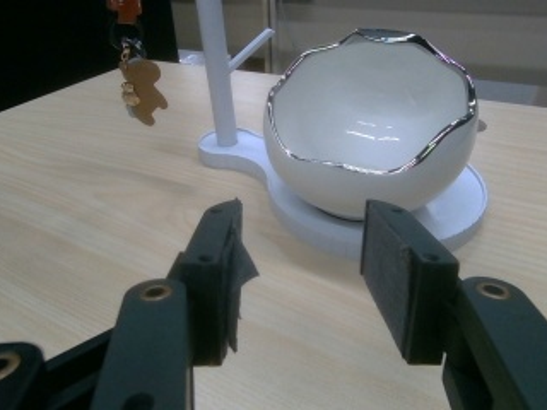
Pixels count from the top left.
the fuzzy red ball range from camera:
no fuzzy red ball visible
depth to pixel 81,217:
29.4 centimeters
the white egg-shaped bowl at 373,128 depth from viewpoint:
28.3 centimeters
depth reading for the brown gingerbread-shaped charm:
29.0 centimeters
